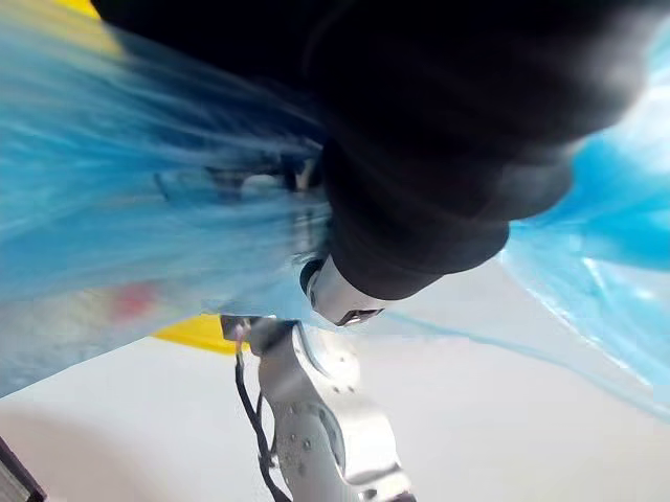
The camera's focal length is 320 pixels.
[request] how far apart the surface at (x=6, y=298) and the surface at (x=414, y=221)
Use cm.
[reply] Around 17.6 cm.
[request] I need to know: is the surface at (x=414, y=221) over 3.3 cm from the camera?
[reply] Yes.
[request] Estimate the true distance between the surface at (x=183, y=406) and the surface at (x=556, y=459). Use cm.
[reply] Around 64.7 cm.
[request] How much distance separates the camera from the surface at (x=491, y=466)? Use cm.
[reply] Around 56.5 cm.
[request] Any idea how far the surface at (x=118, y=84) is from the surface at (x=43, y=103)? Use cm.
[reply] Around 3.0 cm.
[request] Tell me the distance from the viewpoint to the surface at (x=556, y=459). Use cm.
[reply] Around 53.6 cm.
